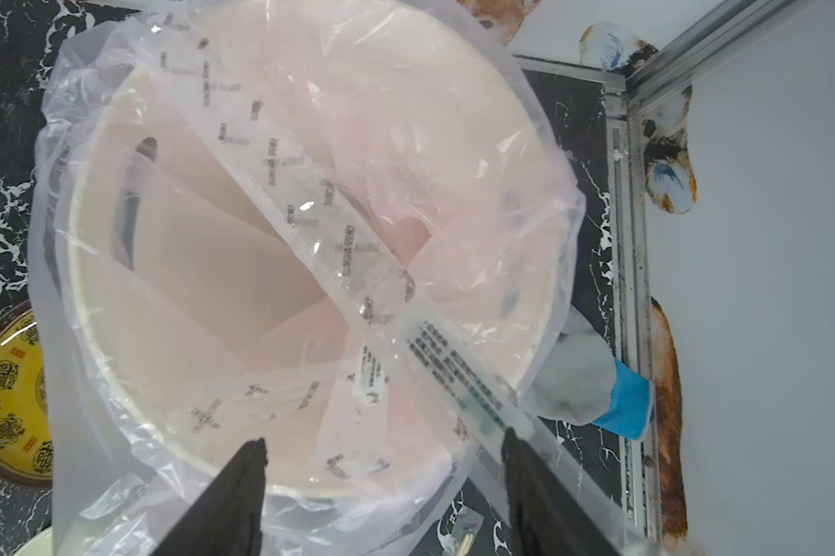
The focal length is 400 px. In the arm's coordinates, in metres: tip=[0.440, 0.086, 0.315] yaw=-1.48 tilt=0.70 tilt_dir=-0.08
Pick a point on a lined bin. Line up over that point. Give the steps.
Lined bin: at (452, 34)
Spot straight below the gripper: (344, 363)
Error right in the image ≈ 0.035 m
Error up in the image ≈ 0.152 m
Image right, in the arm's axes = (cos(yaw), sin(yaw)) = (cos(-1.48), sin(-1.48)) = (0.091, -0.996)
Image up, in the arm's axes = (-sin(yaw), cos(yaw)) = (0.996, 0.091)
Move = error right · image right + error up · image up = 0.035 · (0.091, -0.996) + 0.152 · (0.996, 0.091) = (0.155, -0.021) m
New position = tip + move = (0.440, 0.086) + (0.155, -0.021) = (0.595, 0.065) m
Length of the move = √(0.155² + (-0.021)²) = 0.156 m
Already lined up (within 0.02 m)? 0.156 ≥ 0.02, so no
